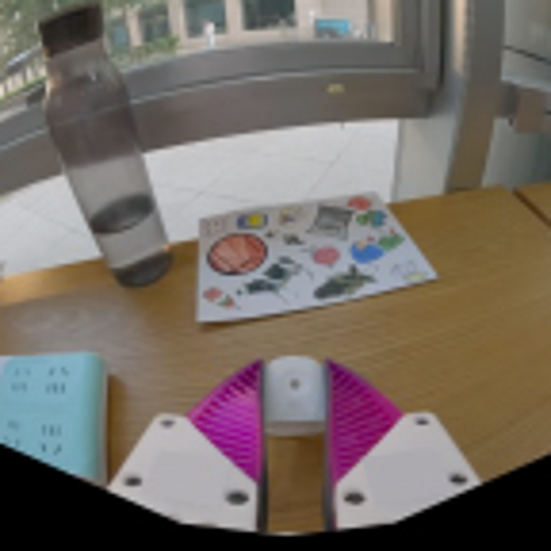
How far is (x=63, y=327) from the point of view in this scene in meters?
0.274

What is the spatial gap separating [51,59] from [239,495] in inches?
10.68

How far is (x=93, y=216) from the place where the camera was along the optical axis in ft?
0.812

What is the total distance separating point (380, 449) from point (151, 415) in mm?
180

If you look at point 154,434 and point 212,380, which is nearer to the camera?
point 154,434

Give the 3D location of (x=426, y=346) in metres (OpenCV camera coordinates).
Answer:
(0.113, 0.056, 0.232)

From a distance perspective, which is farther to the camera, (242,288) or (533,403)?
(242,288)

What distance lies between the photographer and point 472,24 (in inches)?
8.90

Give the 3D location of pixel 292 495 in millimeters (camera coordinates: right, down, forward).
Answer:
(9, 134, 168)

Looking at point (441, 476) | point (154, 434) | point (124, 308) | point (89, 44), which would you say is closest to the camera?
point (441, 476)

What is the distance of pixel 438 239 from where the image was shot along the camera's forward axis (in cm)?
31.5

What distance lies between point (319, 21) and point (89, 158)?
313 mm

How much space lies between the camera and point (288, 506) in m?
0.163

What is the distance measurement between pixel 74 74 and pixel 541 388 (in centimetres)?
41.6

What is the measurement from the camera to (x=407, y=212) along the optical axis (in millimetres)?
352

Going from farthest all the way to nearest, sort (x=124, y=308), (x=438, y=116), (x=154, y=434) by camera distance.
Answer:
1. (x=438, y=116)
2. (x=124, y=308)
3. (x=154, y=434)

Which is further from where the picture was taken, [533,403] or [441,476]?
[533,403]

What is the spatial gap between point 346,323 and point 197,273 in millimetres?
147

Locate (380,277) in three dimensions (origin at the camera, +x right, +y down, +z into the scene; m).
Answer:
(0.092, 0.003, 0.286)

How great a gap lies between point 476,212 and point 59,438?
45.6cm

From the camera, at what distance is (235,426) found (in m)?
0.103

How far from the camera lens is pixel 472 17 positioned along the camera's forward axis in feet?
0.721

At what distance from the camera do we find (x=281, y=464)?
0.603 feet
